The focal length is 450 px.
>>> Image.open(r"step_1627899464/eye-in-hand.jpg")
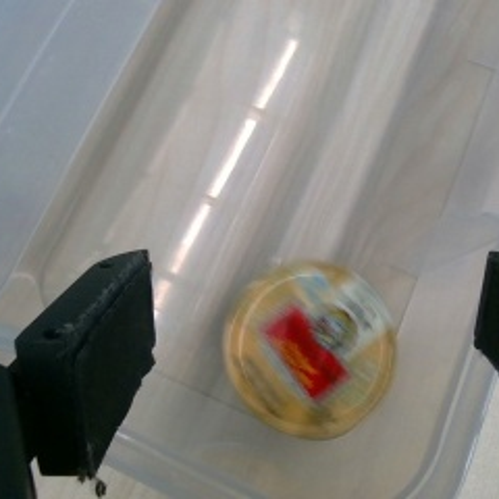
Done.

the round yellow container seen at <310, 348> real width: 7.1 cm
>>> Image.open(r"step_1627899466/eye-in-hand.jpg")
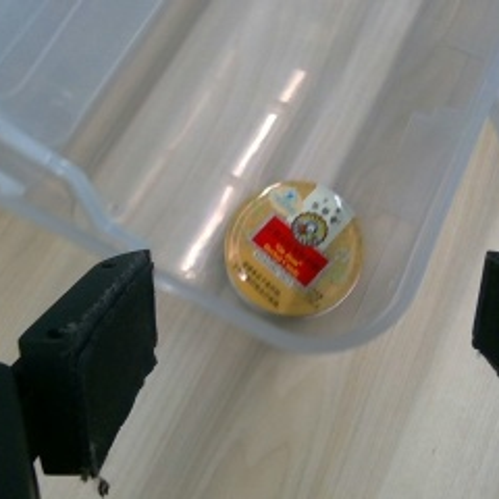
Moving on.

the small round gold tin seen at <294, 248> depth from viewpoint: 22.3 cm
